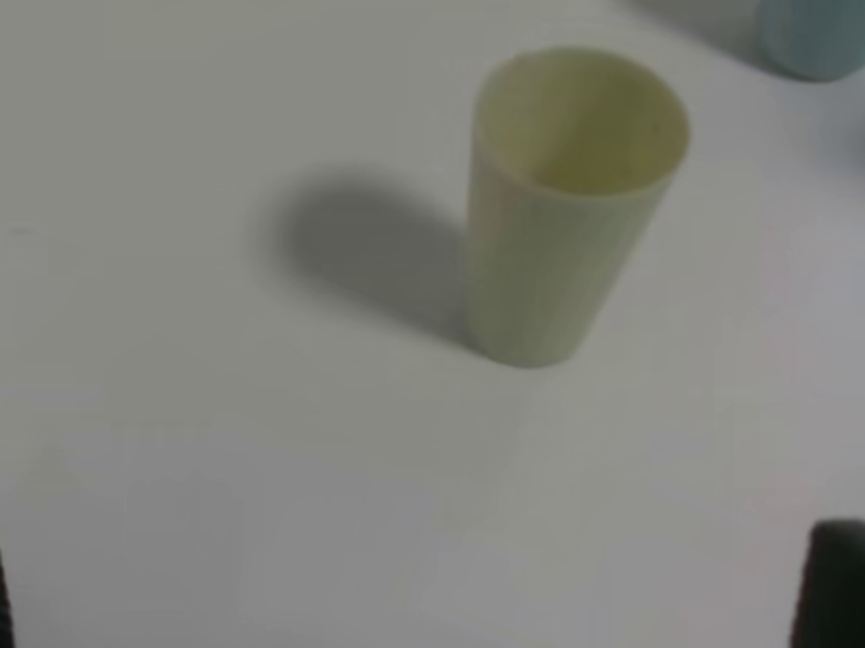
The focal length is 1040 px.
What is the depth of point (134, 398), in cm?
35.9
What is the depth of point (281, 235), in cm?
41.1
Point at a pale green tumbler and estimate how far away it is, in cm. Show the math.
Position in the image: (583, 132)
Endpoints: (471, 329), (619, 56)
Apparent size = √((619 - 471)² + (329 - 56)²) = 311 px
Physical size ≈ 10.7 cm
Distance from the camera = focal length · physical size / apparent size = 1040 · 10.7 / 311 = 35.8 cm
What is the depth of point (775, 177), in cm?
44.5
